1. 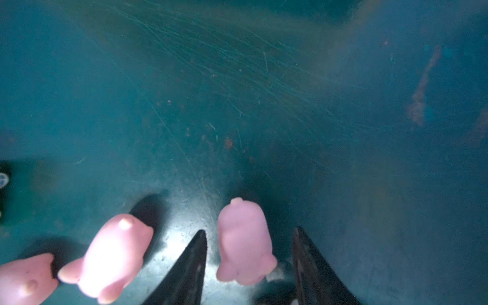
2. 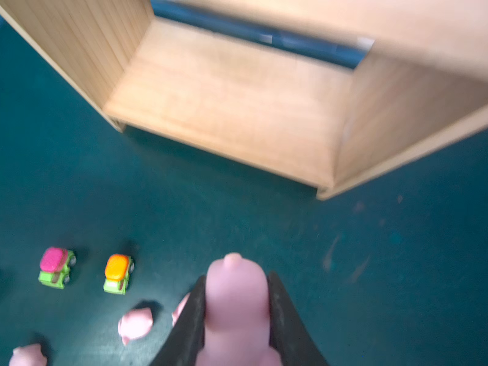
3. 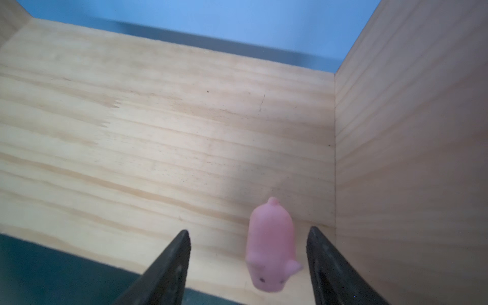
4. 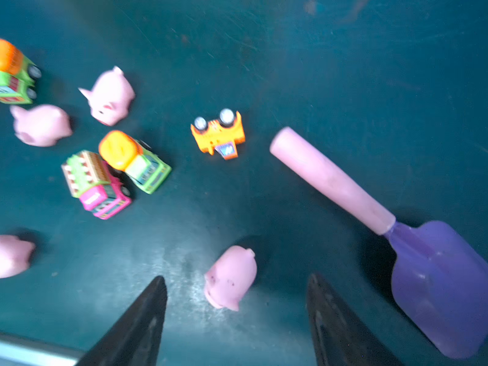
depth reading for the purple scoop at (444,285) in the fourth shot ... 153mm.
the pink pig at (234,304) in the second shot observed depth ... 82mm.
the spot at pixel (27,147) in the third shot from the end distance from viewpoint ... 353mm.
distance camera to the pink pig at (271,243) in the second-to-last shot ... 99mm.
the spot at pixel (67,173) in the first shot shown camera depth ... 127mm.
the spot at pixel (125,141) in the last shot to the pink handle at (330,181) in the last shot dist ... 163mm.
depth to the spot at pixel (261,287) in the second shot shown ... 87mm.
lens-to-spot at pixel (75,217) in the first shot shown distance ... 124mm.
